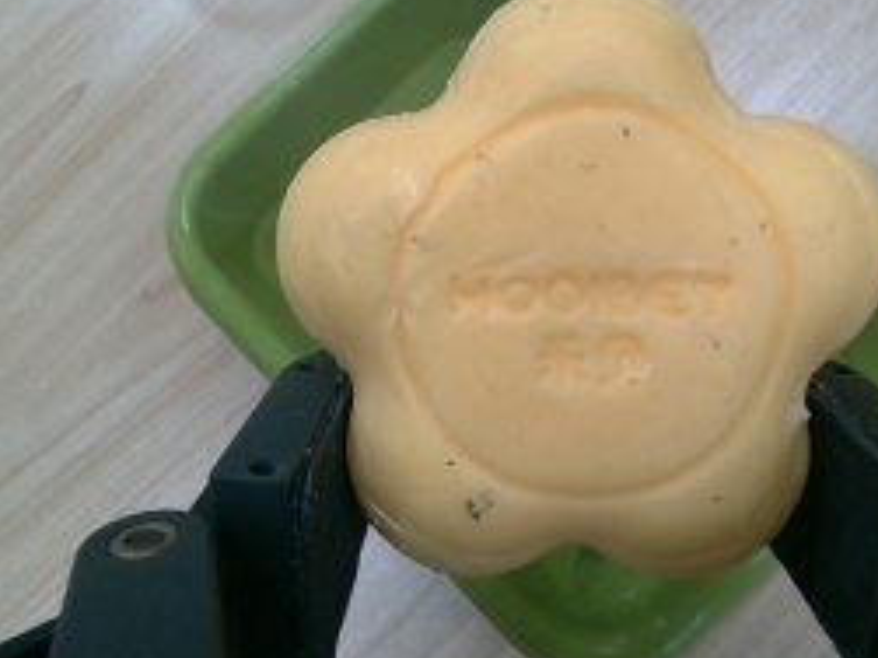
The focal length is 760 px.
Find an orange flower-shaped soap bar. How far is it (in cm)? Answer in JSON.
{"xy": [585, 253], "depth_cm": 6.3}
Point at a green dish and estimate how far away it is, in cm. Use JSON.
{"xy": [603, 621], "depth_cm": 12.4}
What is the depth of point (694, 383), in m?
0.064
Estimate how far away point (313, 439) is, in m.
0.071
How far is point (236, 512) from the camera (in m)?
0.066
